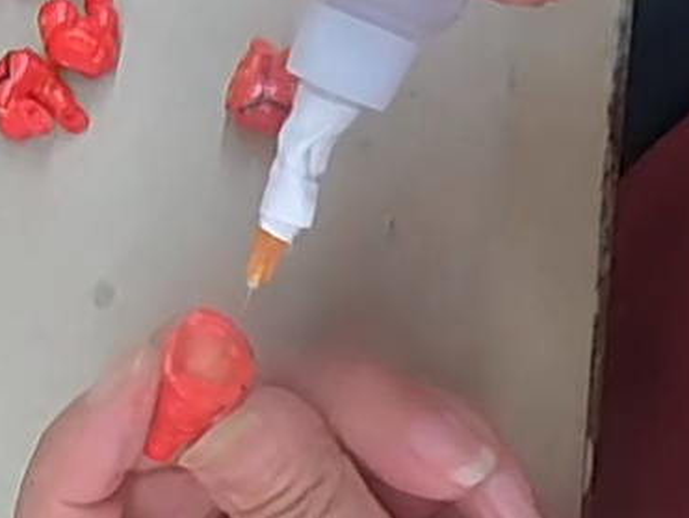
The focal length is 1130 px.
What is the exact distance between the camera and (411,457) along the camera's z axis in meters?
0.190

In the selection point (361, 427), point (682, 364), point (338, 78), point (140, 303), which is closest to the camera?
point (338, 78)

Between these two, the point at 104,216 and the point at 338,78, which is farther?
the point at 104,216

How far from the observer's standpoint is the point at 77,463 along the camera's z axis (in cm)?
17.1

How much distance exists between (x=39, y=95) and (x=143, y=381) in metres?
0.114

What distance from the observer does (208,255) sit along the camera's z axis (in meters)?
0.266

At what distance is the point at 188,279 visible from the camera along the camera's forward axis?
0.265 meters

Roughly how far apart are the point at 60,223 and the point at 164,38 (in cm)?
5.2

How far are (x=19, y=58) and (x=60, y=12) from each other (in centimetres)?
1.5

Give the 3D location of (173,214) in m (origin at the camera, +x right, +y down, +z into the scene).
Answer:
(-0.041, -0.011, 0.267)

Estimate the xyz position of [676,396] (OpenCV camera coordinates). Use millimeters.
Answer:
(84, 35, 296)

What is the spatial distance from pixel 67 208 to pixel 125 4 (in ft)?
0.174

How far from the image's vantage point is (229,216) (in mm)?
268

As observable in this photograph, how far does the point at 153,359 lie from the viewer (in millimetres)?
173

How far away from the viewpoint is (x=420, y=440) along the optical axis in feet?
0.627

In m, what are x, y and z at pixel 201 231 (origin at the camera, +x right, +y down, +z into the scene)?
(-0.034, -0.007, 0.267)

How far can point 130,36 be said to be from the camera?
0.893 ft

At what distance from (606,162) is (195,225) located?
4.07 inches

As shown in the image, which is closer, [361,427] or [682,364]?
[361,427]

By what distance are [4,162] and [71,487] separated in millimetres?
118

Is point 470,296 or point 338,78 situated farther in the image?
point 470,296

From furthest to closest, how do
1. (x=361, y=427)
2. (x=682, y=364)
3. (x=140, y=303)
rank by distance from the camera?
(x=682, y=364) → (x=140, y=303) → (x=361, y=427)

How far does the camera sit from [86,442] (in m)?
0.171
